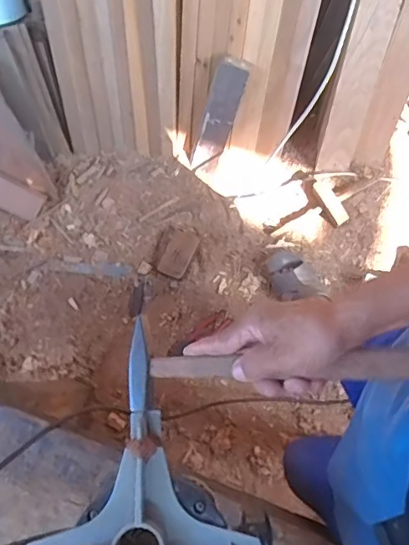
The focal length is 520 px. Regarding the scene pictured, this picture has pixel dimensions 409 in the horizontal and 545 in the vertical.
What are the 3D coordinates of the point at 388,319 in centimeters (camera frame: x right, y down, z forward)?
(15.7, 3.9, 43.9)

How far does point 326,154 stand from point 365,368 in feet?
3.41

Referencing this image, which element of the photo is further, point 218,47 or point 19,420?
point 218,47

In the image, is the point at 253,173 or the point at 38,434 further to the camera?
the point at 253,173

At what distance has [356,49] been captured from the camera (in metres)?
1.16

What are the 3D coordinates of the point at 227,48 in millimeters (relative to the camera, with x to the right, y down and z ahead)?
(55, -532, 1184)

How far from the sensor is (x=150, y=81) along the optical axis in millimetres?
1297

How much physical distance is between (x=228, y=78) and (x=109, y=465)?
0.86 meters

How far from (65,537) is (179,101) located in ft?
3.55

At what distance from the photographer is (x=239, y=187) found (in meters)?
1.47

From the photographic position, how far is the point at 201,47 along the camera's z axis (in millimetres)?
1201

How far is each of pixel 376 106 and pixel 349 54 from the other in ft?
0.55

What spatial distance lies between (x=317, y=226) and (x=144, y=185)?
503 millimetres

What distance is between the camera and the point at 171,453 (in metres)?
1.29

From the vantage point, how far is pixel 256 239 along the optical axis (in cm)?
142.6

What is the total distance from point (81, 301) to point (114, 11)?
72.1cm

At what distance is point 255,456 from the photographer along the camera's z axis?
1.28 metres

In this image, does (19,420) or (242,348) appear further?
(19,420)

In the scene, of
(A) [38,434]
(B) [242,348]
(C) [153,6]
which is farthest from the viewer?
(C) [153,6]

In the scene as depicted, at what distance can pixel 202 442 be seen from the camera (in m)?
1.30

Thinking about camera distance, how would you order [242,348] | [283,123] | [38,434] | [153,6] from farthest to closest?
1. [283,123]
2. [153,6]
3. [38,434]
4. [242,348]

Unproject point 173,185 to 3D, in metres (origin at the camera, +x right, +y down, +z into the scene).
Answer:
(-0.088, -0.251, 1.483)

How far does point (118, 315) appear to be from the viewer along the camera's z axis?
4.533 feet
